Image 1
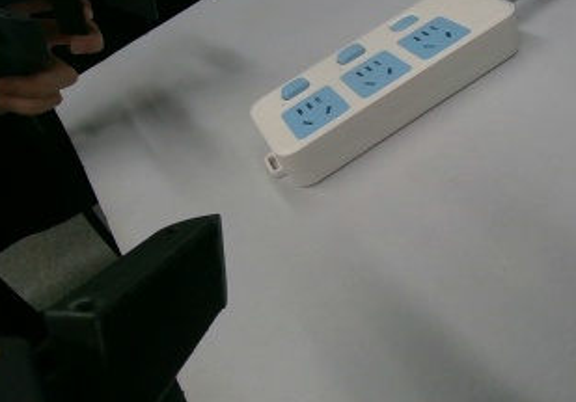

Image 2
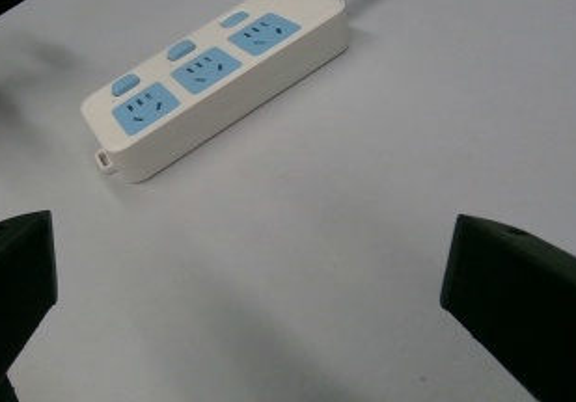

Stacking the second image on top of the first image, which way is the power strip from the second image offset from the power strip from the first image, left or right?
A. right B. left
B
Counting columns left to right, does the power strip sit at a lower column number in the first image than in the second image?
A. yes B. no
B
